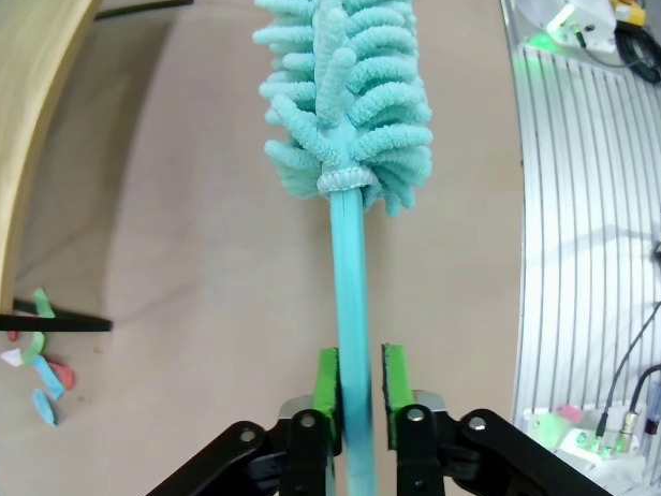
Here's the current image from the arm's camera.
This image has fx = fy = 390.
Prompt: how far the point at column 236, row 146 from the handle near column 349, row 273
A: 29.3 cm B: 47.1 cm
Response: A: 29.3 cm

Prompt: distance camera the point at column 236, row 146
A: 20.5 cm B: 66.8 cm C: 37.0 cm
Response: C: 37.0 cm

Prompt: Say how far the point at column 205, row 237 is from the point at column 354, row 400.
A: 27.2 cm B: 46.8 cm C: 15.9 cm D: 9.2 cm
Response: A: 27.2 cm

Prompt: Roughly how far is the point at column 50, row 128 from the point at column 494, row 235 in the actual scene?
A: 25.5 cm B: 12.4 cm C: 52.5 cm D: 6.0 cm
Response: C: 52.5 cm

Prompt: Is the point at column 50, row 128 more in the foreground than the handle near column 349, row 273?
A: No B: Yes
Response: A: No

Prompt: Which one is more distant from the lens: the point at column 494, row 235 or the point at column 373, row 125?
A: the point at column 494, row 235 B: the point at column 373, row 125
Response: A: the point at column 494, row 235

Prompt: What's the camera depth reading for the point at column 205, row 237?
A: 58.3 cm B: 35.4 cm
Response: B: 35.4 cm

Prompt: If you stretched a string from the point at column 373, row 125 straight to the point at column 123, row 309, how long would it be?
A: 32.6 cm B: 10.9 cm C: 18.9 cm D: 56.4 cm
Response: A: 32.6 cm

